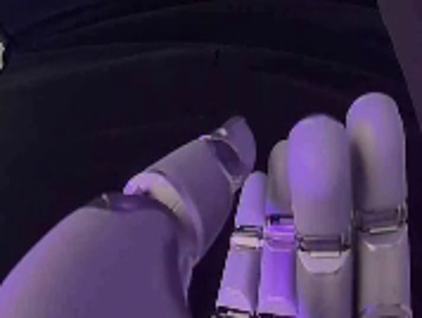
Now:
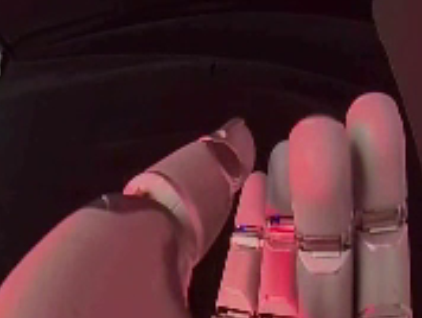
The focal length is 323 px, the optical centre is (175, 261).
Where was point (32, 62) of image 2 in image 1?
[35, 53]
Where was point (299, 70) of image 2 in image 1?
[303, 55]
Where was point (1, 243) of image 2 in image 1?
[7, 233]
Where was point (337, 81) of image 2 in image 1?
[340, 66]
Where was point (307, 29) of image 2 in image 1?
[309, 15]
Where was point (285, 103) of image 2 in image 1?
[289, 88]
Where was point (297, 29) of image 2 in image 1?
[300, 15]
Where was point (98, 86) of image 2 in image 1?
[102, 75]
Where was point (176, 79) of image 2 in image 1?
[180, 66]
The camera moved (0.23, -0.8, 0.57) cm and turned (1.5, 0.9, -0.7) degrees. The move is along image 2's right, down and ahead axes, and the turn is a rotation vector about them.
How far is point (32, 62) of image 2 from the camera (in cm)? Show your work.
Match in image 1: (35, 53)
Lens distortion: too large to triangulate
Estimated depth ≈ 127.3 cm
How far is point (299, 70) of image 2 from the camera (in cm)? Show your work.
Match in image 1: (303, 55)
Lens distortion: too large to triangulate
Estimated depth ≈ 83.2 cm
